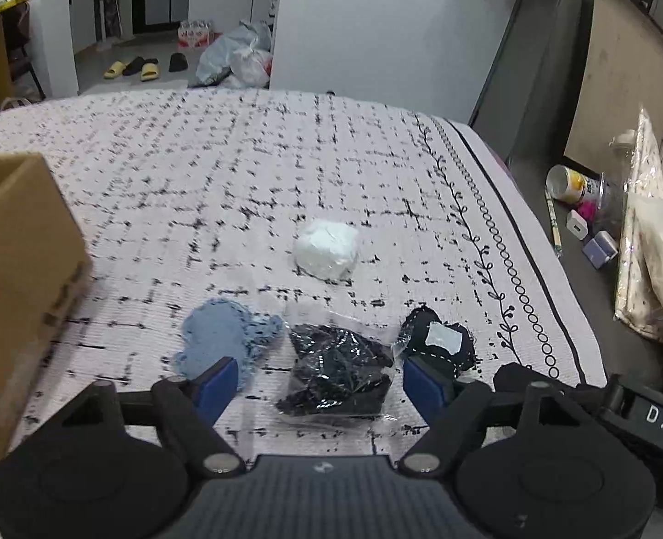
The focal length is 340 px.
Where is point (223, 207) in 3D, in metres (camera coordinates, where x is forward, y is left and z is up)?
(0.280, 0.092, 0.053)

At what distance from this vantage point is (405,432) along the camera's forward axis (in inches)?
7.32

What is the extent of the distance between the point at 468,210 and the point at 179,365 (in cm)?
30.5

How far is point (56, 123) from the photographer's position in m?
0.351

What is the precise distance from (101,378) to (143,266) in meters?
0.092

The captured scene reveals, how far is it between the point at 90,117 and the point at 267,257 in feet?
1.251

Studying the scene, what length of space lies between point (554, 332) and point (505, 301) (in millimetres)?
54

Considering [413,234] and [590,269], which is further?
[590,269]

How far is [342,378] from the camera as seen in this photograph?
16.8cm

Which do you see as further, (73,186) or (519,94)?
(519,94)

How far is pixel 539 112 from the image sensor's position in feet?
1.516

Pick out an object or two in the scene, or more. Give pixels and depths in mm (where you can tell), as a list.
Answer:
- white label [440,342]: 210 mm
- cardboard box [10,286]

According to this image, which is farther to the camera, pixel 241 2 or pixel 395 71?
pixel 241 2

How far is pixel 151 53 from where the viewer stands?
1786mm

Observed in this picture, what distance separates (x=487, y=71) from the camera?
119.5cm

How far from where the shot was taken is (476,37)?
1077mm

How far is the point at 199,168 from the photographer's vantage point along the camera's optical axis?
31.0cm

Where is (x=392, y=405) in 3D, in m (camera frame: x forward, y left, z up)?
(0.196, -0.038, -0.083)
